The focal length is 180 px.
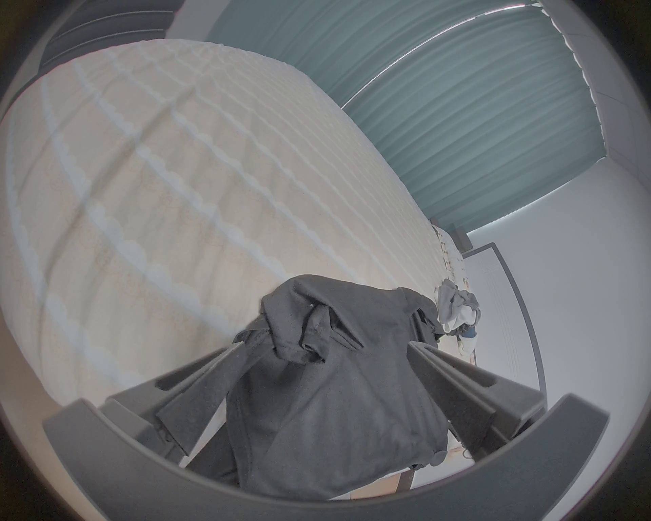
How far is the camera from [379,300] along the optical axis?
0.269 meters

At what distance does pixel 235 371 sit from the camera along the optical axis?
0.079m

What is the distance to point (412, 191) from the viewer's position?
58.71 inches

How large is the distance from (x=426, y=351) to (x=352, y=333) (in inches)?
4.84

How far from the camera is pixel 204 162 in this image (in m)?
0.161

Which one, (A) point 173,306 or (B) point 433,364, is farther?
(A) point 173,306

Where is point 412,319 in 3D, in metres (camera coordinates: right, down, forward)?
(0.200, 0.133, 0.364)

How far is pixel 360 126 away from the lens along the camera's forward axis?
123.3cm

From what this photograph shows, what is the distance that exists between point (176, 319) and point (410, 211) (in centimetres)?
102.4

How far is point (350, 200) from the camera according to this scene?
37.4cm

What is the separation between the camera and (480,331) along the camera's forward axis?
926 mm

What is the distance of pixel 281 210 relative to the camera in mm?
219

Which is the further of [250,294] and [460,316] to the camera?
[460,316]

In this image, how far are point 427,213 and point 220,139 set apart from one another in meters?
1.864

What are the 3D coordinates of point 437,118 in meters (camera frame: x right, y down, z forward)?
(0.890, -1.114, 0.989)

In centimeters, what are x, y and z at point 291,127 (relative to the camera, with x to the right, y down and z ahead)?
(-7.3, -29.8, 33.2)

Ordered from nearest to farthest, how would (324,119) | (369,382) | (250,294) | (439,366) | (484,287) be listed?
(439,366), (250,294), (369,382), (324,119), (484,287)

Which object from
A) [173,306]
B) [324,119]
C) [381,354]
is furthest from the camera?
[324,119]

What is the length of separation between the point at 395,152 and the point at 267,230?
1.572 metres

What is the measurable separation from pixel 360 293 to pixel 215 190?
21.9 cm

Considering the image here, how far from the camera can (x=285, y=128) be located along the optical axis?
31.2 centimetres

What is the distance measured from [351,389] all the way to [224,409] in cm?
14.3
